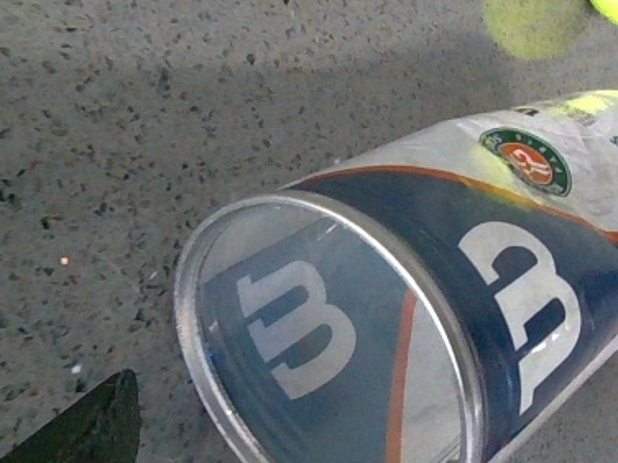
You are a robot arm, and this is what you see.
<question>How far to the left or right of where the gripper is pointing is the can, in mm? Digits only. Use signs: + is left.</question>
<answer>-23</answer>
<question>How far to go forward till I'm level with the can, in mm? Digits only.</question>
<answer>27</answer>
